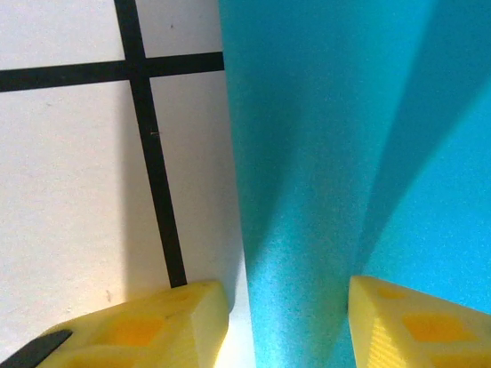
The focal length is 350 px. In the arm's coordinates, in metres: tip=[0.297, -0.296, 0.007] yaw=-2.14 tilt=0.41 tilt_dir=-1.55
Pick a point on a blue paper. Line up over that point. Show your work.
Blue paper: at (377, 70)
Spot straight below the gripper: (281, 291)
Error right in the picture ≈ 0.024 m
Error up in the picture ≈ 0.057 m
Picture right, in the arm's axes = (cos(yaw), sin(yaw)) = (cos(-2.14), sin(-2.14)) = (-0.539, -0.842)
Picture up, in the arm's axes = (-sin(yaw), cos(yaw)) = (0.842, -0.539)
Move = error right * picture right + error up * picture up = 0.024 * (-0.539, -0.842) + 0.057 * (0.842, -0.539) = (0.035, -0.051) m
Goal = tip + move = (0.297, -0.296) + (0.035, -0.051) = (0.332, -0.347) m
Distance to move = sqrt(0.035^2 + (-0.051)^2) = 0.062 m
Lined up to begin with (within 0.02 m)? 0.062 >= 0.02, so no
